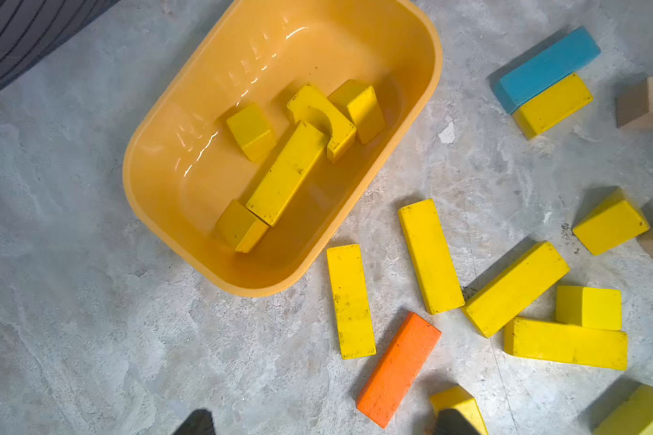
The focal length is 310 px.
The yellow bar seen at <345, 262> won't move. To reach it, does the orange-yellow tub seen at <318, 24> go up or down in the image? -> down
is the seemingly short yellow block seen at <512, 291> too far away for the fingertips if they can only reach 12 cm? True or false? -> true
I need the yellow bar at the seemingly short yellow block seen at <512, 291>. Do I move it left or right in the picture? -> right
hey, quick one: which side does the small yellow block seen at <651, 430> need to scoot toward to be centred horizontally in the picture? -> left
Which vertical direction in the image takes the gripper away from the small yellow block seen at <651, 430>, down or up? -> up
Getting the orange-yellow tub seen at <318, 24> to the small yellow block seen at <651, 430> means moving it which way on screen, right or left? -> right
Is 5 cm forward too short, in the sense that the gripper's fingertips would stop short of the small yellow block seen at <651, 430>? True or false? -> true
